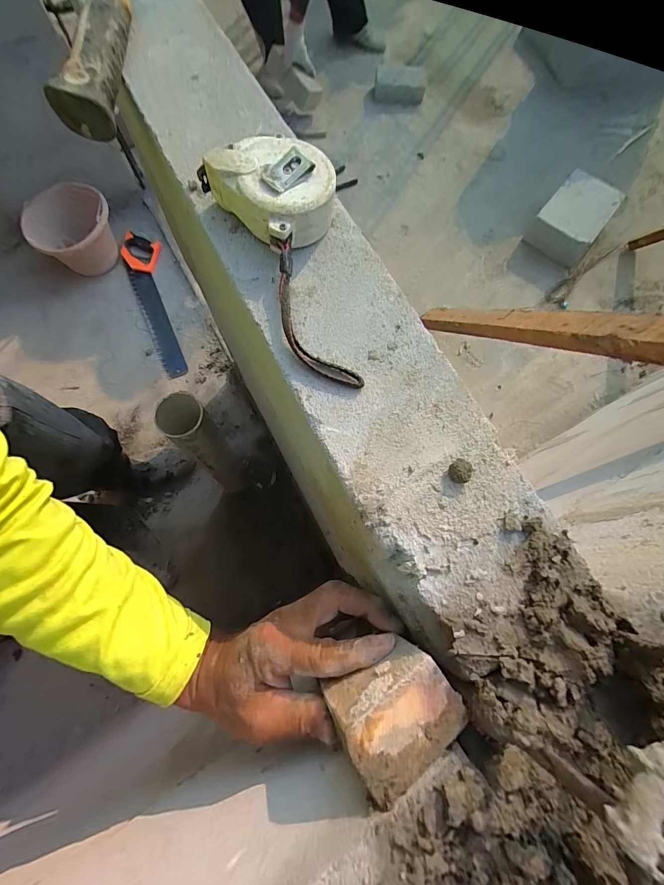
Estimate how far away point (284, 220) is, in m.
0.214
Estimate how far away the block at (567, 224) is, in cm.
119.0
